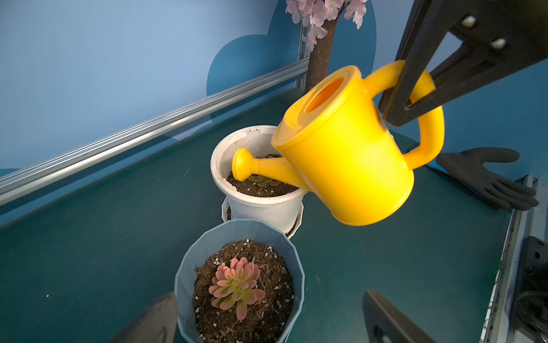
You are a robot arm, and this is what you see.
Which one's closer to the fingers, the pink succulent at (x=235, y=279) or the blue-grey pot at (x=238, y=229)? Looking at the pink succulent at (x=235, y=279) and the blue-grey pot, the one closer to the robot's fingers is the pink succulent.
Q: how far are the fingertips from the spout? The distance from the fingertips to the spout is 15.3cm.
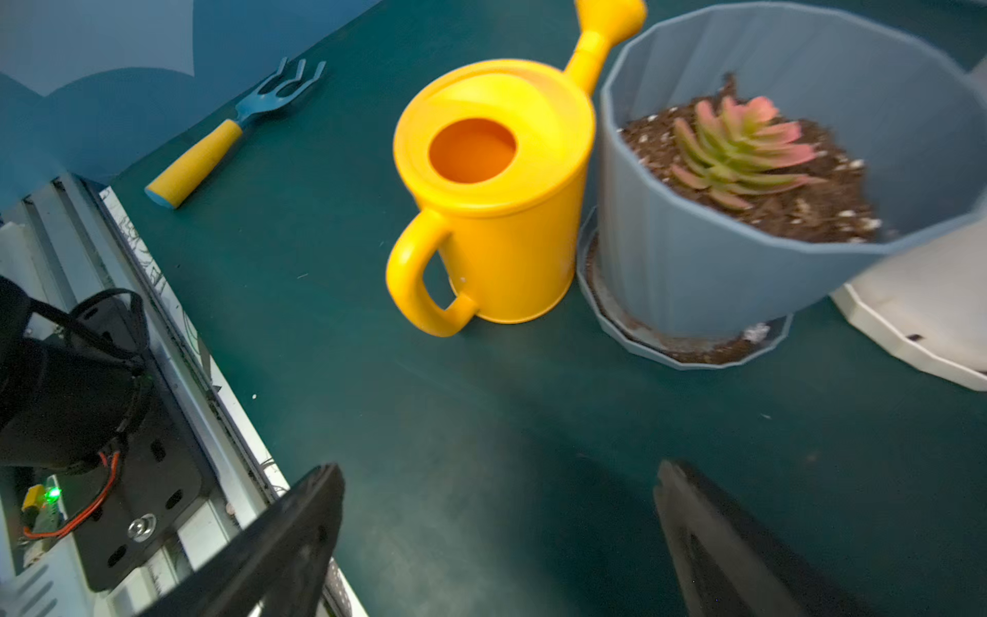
Which one's closer to the fingers, the yellow handle at (x=186, y=172) or the yellow watering can? Looking at the yellow handle at (x=186, y=172) and the yellow watering can, the one closer to the robot's fingers is the yellow watering can.
Q: how far are the fingertips from the small pink-green succulent? The distance from the fingertips to the small pink-green succulent is 17.9cm.
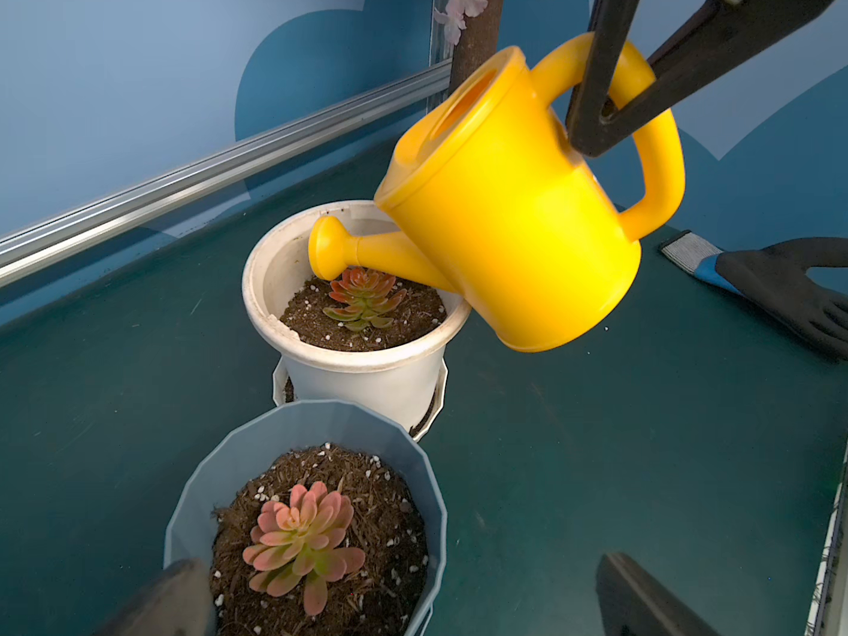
Which one's closer to the fingers, the white pot at (x=388, y=379) or the pink succulent at (x=297, y=534)? Looking at the white pot at (x=388, y=379) and the pink succulent at (x=297, y=534), the one closer to the robot's fingers is the pink succulent.
Q: how far are the fingertips from the blue-grey pot at (x=300, y=424)? The distance from the fingertips to the blue-grey pot at (x=300, y=424) is 16.8cm.
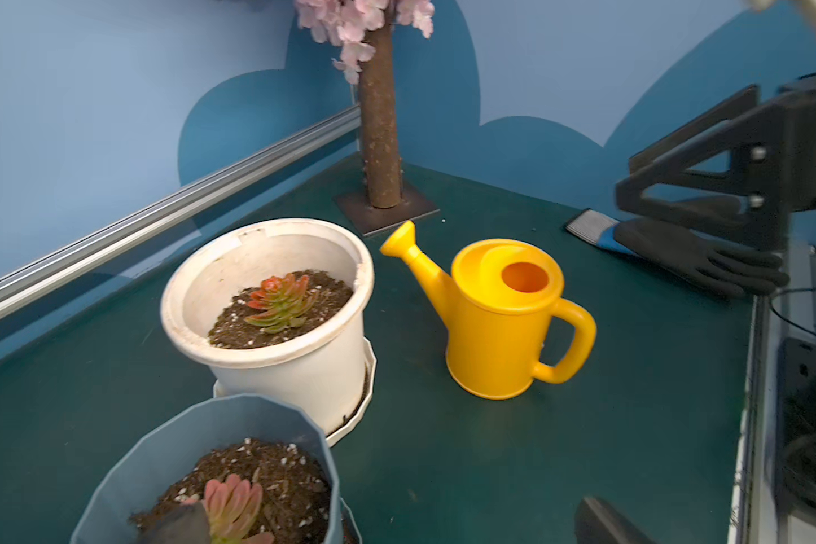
Which one's closer to the fingers, the yellow handle or the yellow watering can? Looking at the yellow handle and the yellow watering can, the one closer to the robot's fingers is the yellow watering can.
Q: how far are the fingertips from the blue pot at (x=221, y=421)? The distance from the fingertips to the blue pot at (x=221, y=421) is 19.7cm.
